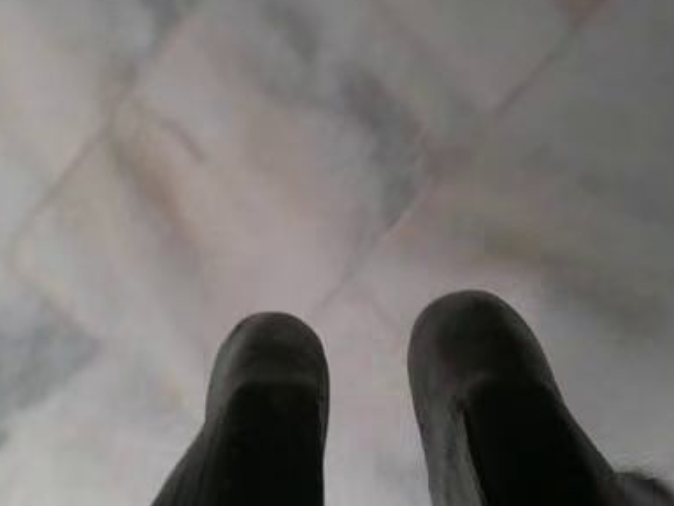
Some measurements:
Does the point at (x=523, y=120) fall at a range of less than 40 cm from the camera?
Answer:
no
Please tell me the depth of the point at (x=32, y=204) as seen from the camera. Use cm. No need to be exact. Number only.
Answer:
72
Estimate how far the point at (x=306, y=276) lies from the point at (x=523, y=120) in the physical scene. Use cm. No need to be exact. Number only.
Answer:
24
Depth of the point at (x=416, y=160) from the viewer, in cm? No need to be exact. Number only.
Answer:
67
